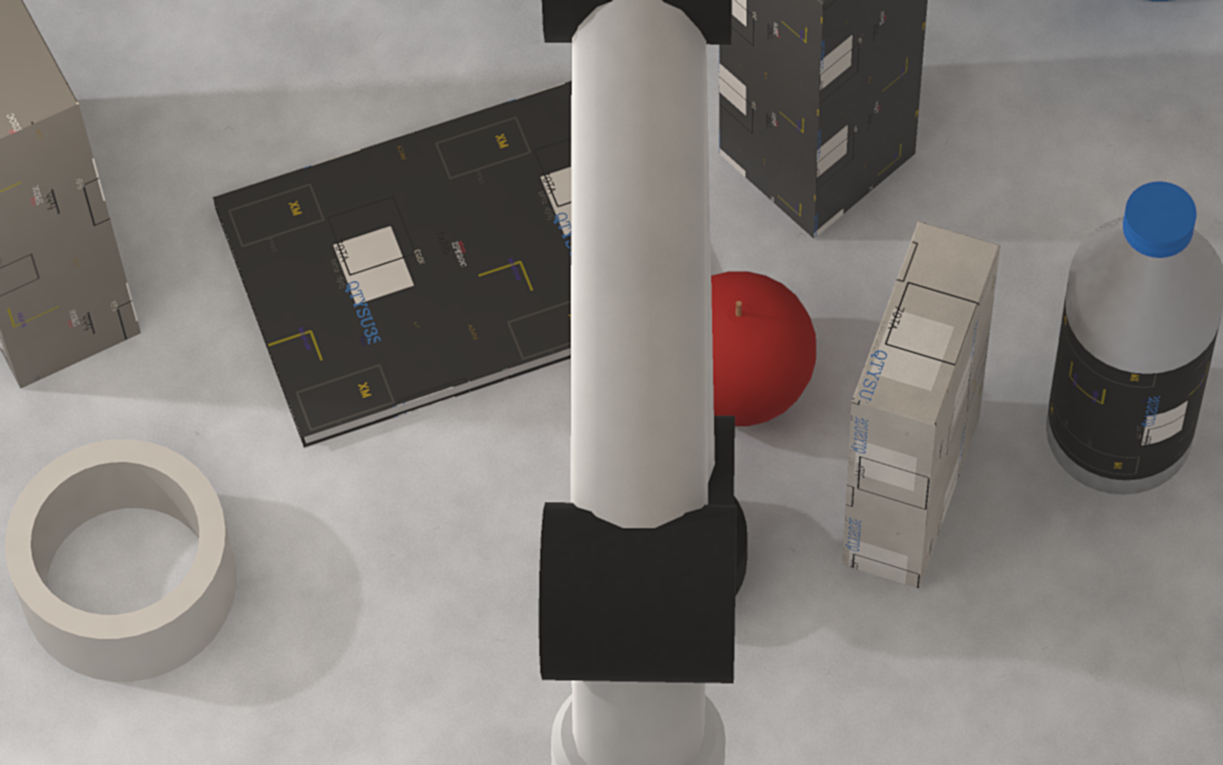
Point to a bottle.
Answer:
(1135, 344)

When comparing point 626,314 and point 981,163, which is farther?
point 981,163

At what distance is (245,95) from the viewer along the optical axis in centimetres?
197.9

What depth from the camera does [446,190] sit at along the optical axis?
6.357 feet

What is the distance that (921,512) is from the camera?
1777 millimetres

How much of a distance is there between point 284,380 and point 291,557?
0.287 ft

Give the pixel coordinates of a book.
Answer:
[413,264]

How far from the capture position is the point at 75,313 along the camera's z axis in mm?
1873

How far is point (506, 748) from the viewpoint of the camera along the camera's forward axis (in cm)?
181.6

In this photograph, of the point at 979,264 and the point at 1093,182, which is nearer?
the point at 979,264

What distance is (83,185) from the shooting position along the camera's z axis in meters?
1.788

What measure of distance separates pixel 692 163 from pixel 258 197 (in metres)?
0.732

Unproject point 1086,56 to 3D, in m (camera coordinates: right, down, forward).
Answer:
(0.232, -0.159, 1.976)

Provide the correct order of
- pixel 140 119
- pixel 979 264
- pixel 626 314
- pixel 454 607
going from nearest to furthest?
1. pixel 626 314
2. pixel 979 264
3. pixel 454 607
4. pixel 140 119

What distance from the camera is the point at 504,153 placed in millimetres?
1946

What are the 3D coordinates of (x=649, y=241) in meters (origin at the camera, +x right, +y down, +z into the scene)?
(0.011, -0.043, 1.221)

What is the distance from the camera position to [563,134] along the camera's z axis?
6.399ft

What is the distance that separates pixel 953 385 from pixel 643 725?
513 mm

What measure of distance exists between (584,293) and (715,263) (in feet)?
2.311
